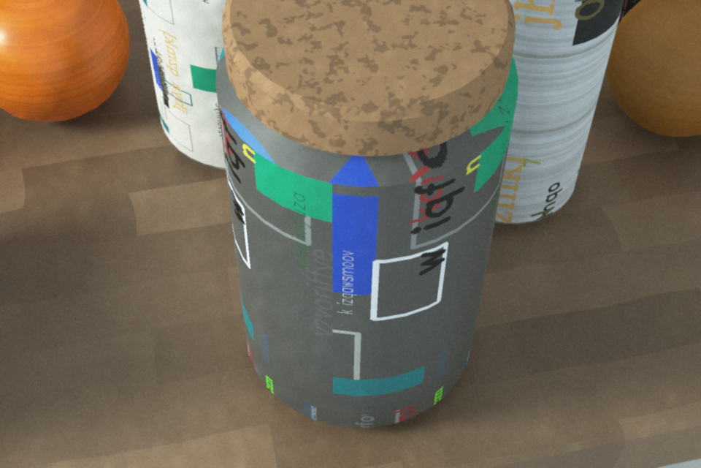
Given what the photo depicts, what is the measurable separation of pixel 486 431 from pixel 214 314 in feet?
0.330

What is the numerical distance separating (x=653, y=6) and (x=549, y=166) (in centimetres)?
7.8

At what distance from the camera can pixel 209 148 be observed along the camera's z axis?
0.397m

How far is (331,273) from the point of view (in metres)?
0.273

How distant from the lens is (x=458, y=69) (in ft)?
0.792

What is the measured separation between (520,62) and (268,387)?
0.424ft

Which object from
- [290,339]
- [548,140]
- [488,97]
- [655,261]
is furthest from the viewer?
[655,261]

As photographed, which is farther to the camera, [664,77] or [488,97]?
[664,77]

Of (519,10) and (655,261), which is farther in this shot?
(655,261)

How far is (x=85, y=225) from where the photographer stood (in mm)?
392

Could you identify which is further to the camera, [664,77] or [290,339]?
[664,77]

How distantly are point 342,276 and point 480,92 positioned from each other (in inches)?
2.44

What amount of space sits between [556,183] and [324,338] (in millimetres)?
122

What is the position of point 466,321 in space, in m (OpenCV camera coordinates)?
(0.035, 0.026, 0.318)

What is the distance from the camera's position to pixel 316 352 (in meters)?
0.305

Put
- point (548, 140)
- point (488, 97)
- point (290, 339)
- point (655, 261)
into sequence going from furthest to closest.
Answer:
1. point (655, 261)
2. point (548, 140)
3. point (290, 339)
4. point (488, 97)

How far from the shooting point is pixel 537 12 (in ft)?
1.028

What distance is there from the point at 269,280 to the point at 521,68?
0.106 metres

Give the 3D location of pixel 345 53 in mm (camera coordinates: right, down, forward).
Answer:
(-1, -41, 244)

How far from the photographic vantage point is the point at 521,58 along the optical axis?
32.8 centimetres

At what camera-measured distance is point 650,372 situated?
1.167 ft

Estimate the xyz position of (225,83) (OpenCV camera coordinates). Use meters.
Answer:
(-0.031, -0.037, 0.263)

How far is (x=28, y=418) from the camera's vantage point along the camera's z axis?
0.342m
